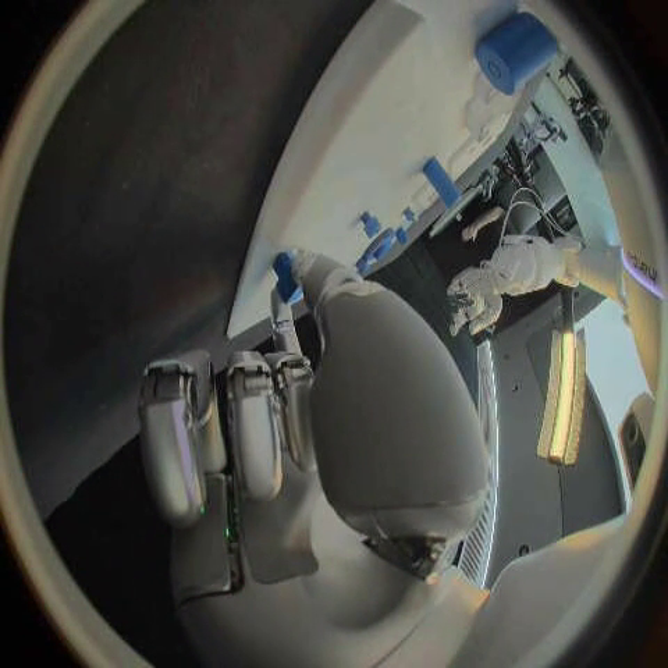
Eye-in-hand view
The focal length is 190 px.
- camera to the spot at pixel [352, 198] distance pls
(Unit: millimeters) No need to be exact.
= 106
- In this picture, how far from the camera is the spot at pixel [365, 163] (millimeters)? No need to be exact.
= 82
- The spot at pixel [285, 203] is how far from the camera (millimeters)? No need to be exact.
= 83
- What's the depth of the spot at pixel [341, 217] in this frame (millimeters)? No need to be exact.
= 119
